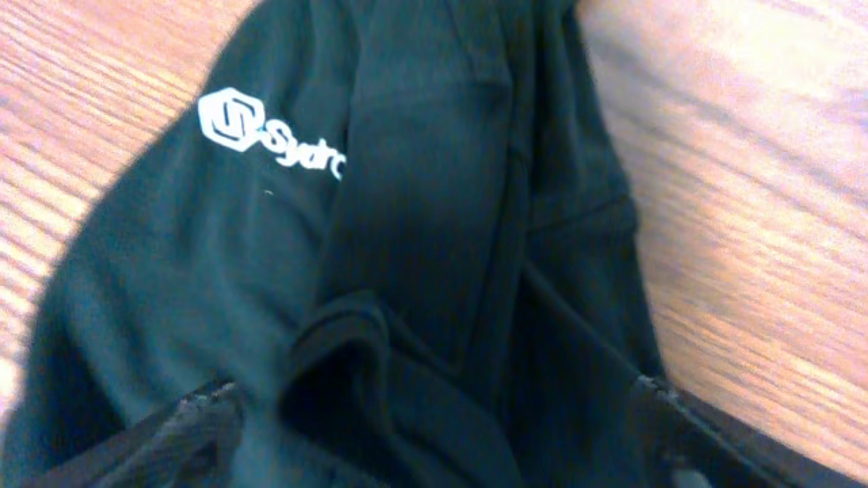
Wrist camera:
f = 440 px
Lateral offset direction of the small white logo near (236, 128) relative to the TCP: left or right? Format: JSON
=> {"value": "left"}
What's the depth to the garment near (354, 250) in centimetres? Format: JSON
=> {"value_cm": 14.9}
The small white logo — how far ahead of the fingertips along the approach axis in centimetres? Format: JSON
=> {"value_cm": 9.3}
how far is the garment off the gripper centerline, left or right in centimetres? Format: JSON Positive means left.
=> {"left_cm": 2.7}
